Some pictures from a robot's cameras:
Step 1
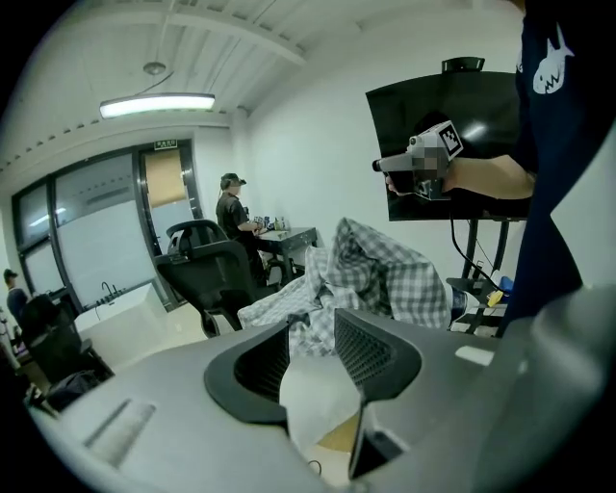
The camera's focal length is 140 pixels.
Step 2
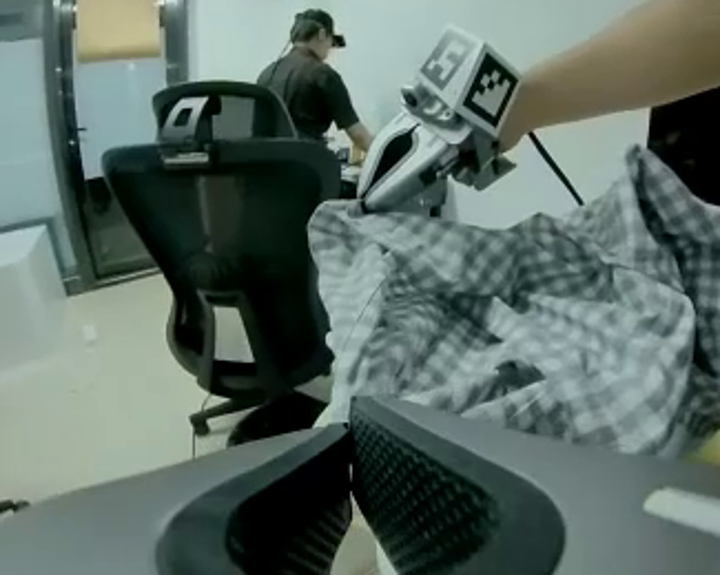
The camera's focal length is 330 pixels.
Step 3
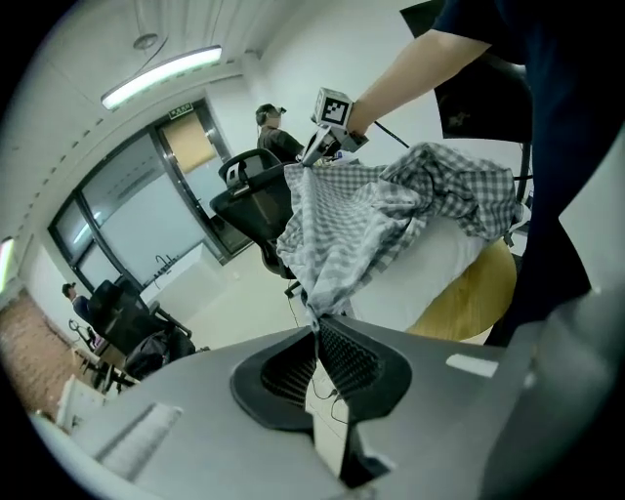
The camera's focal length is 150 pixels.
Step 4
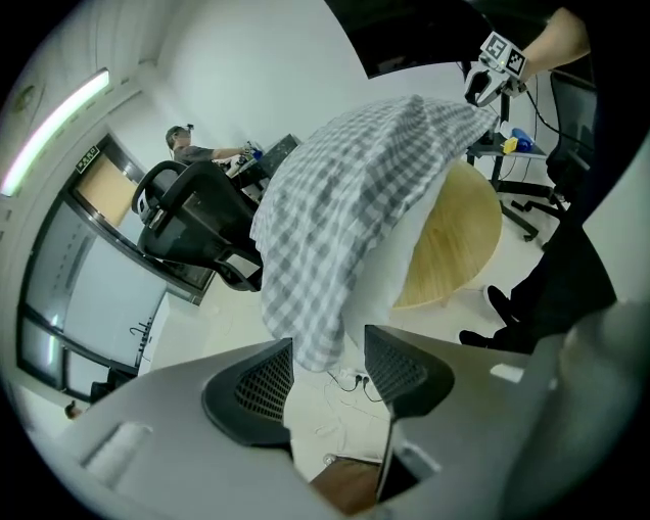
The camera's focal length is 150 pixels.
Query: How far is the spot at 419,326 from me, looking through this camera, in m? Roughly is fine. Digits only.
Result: 0.7
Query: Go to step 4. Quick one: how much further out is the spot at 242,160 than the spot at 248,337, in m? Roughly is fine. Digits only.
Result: 0.3
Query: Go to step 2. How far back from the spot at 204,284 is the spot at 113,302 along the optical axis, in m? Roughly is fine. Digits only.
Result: 1.2
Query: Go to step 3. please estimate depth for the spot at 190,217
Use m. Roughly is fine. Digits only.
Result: 1.9
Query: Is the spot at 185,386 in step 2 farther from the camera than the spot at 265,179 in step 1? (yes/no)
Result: No.
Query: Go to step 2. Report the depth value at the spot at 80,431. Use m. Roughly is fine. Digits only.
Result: 1.1
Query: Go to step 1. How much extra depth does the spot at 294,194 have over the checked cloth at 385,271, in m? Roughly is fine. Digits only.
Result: 1.5
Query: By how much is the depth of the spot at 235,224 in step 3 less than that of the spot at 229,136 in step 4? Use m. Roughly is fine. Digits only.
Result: 0.6
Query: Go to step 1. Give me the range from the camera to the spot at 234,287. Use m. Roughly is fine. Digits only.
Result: 0.6
